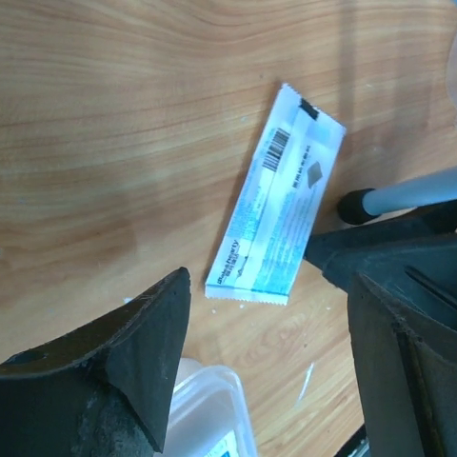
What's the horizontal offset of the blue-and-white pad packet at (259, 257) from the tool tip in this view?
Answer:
Left 0.5 cm
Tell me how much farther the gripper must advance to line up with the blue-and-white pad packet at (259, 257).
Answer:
4.0 cm
